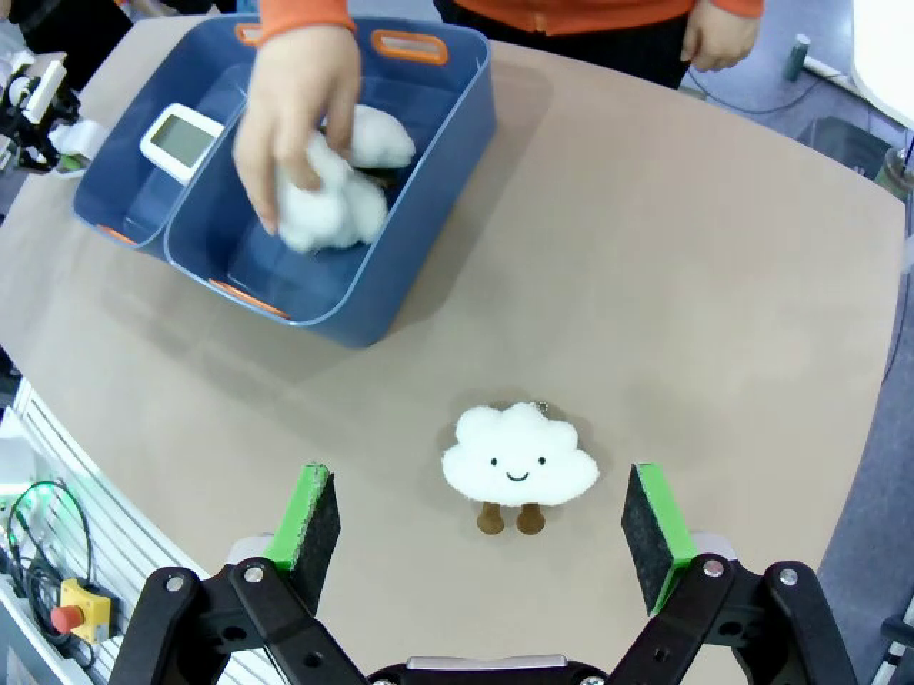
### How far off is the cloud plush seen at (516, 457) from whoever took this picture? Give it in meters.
Its depth is about 0.332 m.

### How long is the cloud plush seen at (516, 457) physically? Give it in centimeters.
Probably 9.7 cm.

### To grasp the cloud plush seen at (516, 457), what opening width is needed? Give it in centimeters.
I'd estimate 6.8 cm.

